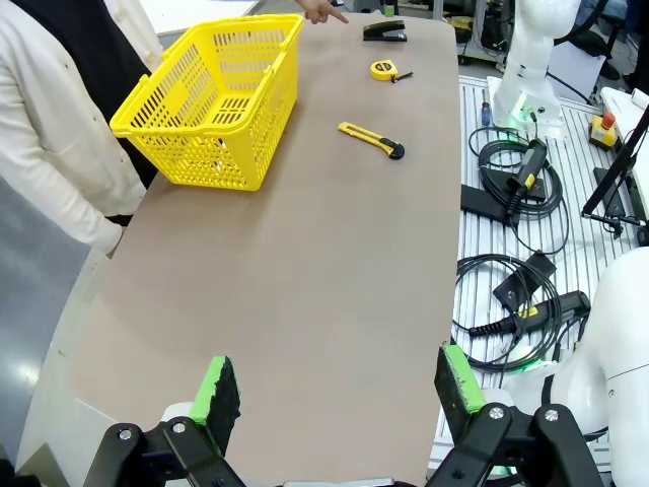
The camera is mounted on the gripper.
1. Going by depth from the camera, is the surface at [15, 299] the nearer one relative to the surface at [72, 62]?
nope
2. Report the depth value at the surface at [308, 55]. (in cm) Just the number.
86.1
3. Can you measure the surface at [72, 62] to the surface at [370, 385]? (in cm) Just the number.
72.2
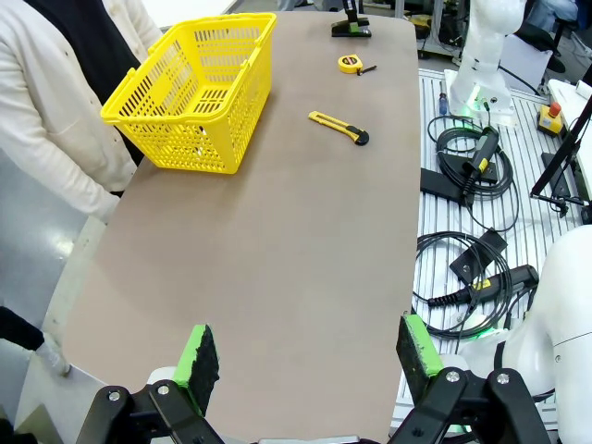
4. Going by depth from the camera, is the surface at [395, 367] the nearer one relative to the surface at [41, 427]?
yep
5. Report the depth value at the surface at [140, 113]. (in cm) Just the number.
60.1
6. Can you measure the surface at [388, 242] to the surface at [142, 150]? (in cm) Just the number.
48.7
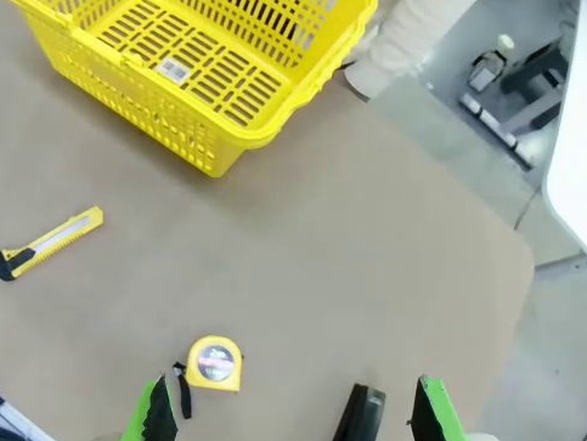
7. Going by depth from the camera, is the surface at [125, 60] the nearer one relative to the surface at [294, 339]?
yep
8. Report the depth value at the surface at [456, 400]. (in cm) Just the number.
53.9
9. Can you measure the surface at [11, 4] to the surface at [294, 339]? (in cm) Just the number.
63.9
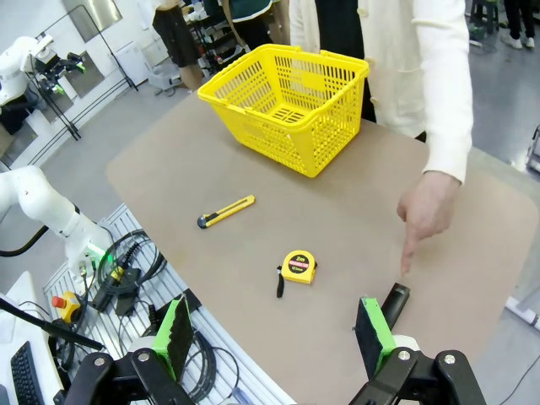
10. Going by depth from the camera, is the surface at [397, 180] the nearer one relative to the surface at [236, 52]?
yep
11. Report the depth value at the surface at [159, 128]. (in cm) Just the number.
104.1
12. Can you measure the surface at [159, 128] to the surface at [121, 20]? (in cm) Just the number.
389.4
